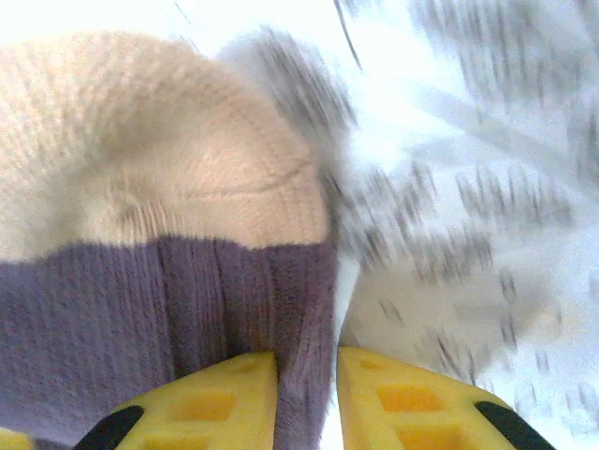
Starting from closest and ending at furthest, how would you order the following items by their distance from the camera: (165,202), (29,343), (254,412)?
(254,412) < (165,202) < (29,343)

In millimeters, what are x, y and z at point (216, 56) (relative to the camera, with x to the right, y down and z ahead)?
(-16, -31, 66)

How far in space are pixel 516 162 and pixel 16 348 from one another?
0.134 meters

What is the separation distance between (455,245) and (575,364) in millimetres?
37

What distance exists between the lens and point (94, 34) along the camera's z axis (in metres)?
0.069

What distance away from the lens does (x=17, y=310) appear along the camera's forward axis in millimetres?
100

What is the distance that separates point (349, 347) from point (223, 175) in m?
0.050

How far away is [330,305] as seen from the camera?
84 mm

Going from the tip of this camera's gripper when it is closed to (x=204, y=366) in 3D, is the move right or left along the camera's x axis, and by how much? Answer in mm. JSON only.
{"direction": "left", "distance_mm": 28}

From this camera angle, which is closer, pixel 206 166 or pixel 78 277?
pixel 206 166

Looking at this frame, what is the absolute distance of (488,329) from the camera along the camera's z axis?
77mm

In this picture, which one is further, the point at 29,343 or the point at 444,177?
the point at 29,343

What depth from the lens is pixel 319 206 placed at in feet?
0.243

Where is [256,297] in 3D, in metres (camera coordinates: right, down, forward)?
(-0.011, 0.017, 0.085)

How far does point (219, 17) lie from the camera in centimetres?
6.3

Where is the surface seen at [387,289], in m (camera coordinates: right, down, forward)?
(0.019, 0.014, 0.080)

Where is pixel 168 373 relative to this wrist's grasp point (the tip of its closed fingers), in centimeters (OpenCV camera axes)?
(-3.9, 0.6, 0.9)

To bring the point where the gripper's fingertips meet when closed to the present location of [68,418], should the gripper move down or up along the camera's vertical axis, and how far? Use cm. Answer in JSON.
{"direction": "down", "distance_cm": 2.4}

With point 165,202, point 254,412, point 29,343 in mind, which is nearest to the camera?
point 254,412

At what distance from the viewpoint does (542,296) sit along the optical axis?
0.070 meters

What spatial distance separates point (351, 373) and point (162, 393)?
1.46 inches

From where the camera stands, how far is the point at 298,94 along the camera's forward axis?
6.5cm

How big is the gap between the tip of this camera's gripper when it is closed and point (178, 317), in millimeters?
35

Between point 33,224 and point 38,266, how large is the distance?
0.014 metres

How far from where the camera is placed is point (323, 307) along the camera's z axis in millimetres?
84

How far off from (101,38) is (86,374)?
3.59 inches

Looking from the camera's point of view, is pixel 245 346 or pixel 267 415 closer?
pixel 267 415
